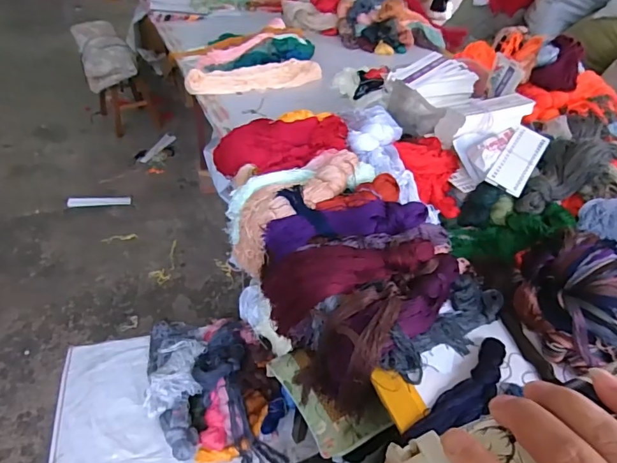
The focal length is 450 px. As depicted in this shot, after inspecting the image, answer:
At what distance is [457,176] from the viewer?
1175mm

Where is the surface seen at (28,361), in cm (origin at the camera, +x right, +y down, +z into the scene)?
(-94.5, 44.0, 151.2)

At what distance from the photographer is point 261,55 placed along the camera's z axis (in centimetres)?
187.3

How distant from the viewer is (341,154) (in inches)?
42.91

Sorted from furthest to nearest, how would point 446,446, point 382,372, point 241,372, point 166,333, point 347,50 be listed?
point 347,50 > point 166,333 > point 241,372 > point 382,372 > point 446,446

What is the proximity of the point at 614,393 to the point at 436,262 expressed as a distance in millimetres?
744

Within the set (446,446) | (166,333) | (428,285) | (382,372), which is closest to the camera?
(446,446)

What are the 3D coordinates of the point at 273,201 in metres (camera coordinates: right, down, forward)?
(-0.079, -0.068, 1.004)

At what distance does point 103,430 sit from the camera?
1.34 m

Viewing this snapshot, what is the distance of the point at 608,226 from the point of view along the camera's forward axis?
995 millimetres

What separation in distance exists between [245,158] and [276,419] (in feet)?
2.61

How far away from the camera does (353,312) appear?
0.89 m

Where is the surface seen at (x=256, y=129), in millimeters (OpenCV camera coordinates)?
(-145, -286, 1253)

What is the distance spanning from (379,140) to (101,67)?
172.1 centimetres

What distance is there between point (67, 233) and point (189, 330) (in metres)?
0.79

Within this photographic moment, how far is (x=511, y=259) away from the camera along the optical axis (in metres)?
1.04

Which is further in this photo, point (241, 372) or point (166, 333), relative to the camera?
point (166, 333)

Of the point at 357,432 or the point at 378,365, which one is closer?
the point at 378,365

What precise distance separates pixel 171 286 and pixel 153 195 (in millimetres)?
621

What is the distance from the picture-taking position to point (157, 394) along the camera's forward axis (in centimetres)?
132.6

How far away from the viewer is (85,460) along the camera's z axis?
129.9cm

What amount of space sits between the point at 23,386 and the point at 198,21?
178.5 cm

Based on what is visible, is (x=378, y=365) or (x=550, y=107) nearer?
(x=378, y=365)
